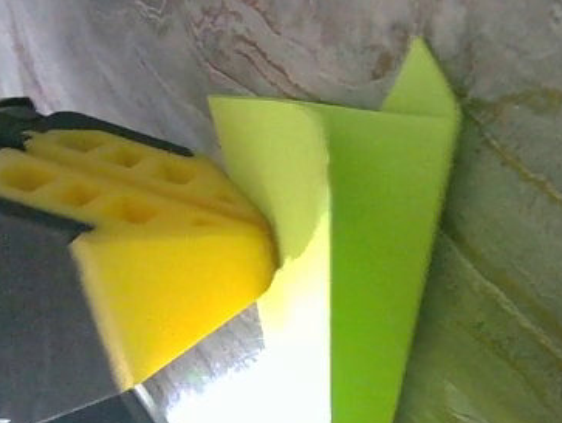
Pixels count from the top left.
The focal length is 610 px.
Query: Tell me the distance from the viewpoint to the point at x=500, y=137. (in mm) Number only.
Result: 72
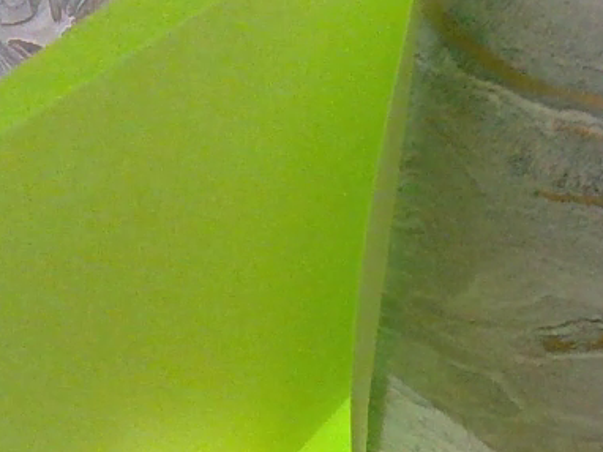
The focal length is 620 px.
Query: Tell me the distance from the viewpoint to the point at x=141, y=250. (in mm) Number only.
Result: 77
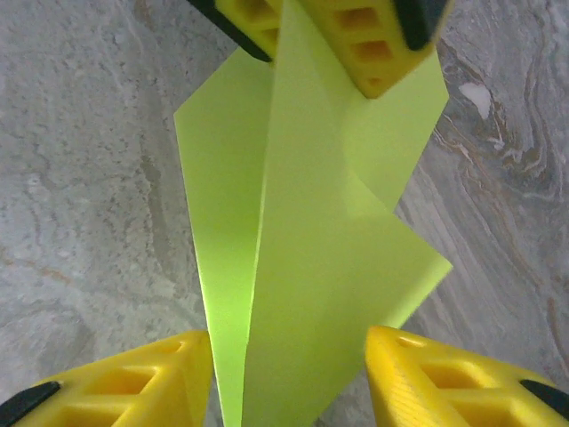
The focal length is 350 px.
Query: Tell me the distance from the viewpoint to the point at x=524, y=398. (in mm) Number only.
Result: 57
